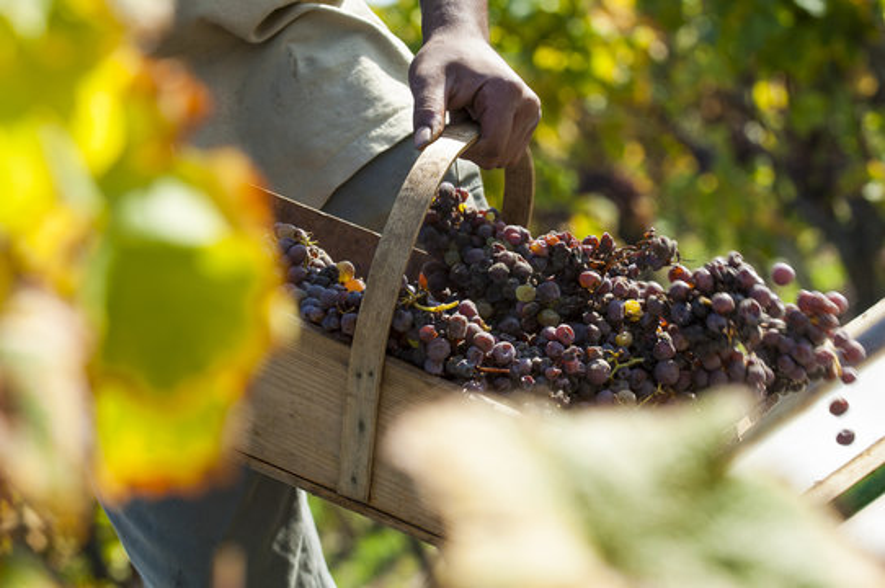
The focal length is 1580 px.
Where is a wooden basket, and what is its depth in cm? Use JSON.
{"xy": [361, 379], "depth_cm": 121.6}
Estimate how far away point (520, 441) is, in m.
0.670
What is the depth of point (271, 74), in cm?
149.3
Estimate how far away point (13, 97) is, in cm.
60.4
